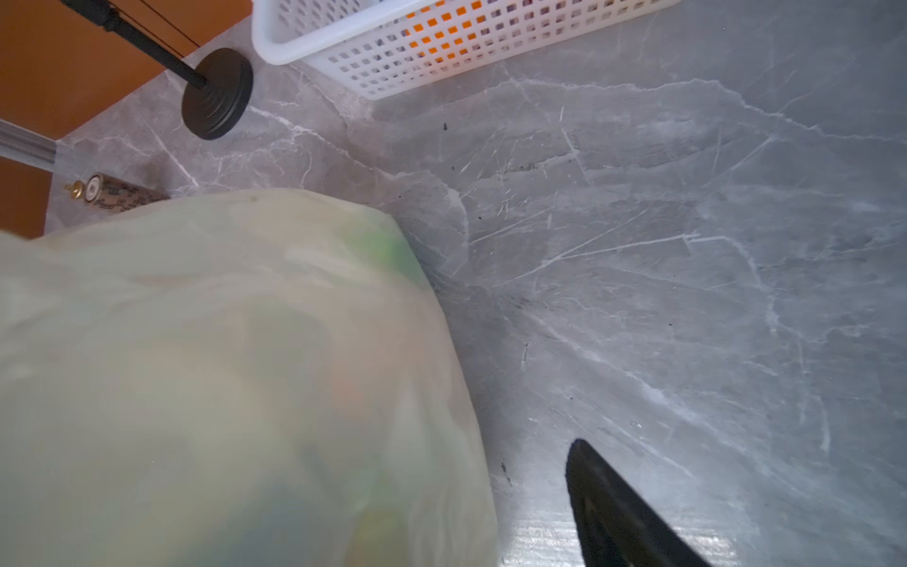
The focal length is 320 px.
**Question:** How far off is the white basket located at (392, 46) from the hand's fingertips? Roughly is fine. Tell me briefly.
**Answer:** Estimated at 26 centimetres.

